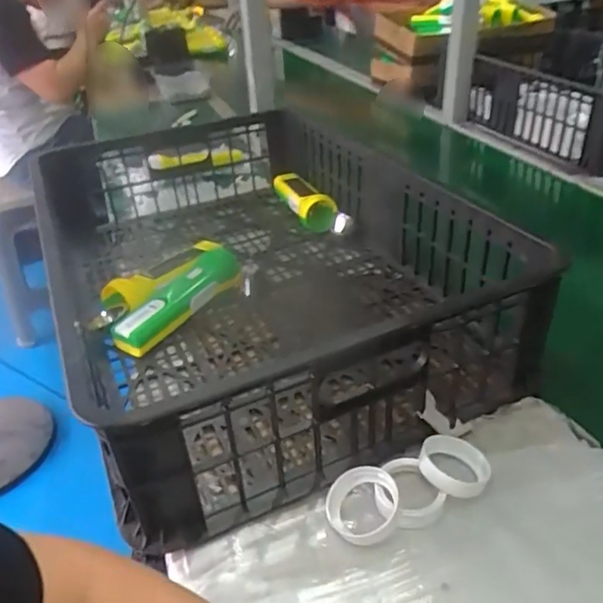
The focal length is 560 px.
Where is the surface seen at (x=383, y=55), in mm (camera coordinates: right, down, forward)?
(207, -622, 1403)

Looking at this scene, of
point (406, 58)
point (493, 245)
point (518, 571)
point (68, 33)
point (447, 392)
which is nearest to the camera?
point (518, 571)

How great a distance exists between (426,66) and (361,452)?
4.113 feet

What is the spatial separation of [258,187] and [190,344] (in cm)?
42.6

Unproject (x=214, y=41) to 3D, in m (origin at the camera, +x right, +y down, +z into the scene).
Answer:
(-0.305, -0.919, 1.971)

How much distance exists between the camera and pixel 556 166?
0.999 metres

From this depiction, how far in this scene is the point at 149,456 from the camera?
35.5 centimetres

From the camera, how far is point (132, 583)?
0.294m

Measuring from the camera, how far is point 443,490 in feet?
1.346

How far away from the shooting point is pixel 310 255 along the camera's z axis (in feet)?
2.455

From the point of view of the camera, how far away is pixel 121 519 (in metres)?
0.421

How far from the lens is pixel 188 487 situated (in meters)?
0.385

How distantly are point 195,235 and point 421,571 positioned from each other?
1.838 feet

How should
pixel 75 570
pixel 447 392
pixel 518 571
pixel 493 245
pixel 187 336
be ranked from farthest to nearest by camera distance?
pixel 187 336 > pixel 493 245 > pixel 447 392 > pixel 518 571 > pixel 75 570

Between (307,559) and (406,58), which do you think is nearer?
(307,559)

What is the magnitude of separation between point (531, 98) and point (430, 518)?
0.975 metres

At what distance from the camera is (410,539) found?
1.296ft

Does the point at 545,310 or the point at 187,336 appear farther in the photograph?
the point at 187,336

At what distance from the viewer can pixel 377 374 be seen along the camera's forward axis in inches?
15.90

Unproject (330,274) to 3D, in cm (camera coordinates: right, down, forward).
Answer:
(3.7, -3.4, 70.7)

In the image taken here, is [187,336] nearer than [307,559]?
No

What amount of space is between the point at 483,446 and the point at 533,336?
0.114 metres

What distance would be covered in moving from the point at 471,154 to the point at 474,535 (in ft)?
3.514
